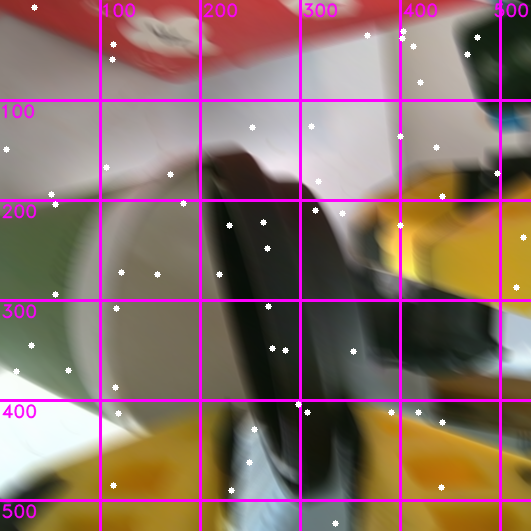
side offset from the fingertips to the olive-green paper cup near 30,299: 65 mm left
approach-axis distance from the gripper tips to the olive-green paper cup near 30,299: 23 mm
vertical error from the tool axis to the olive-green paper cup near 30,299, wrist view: 18 mm up
